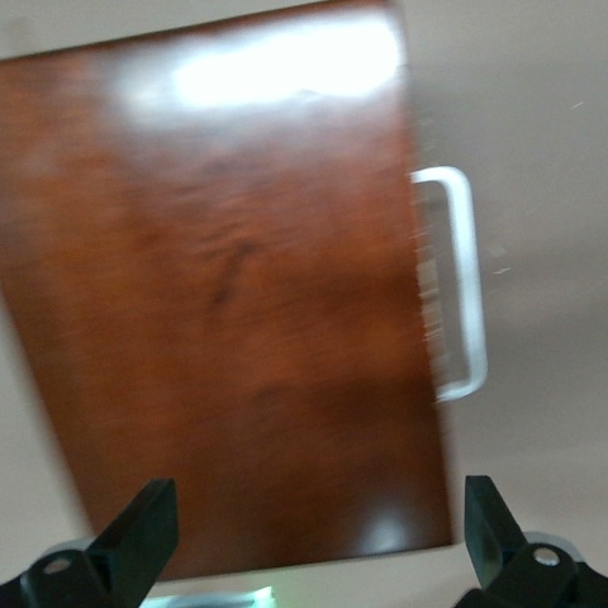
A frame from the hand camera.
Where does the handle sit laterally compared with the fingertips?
right by 10.2 cm

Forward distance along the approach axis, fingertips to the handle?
approx. 32.3 cm

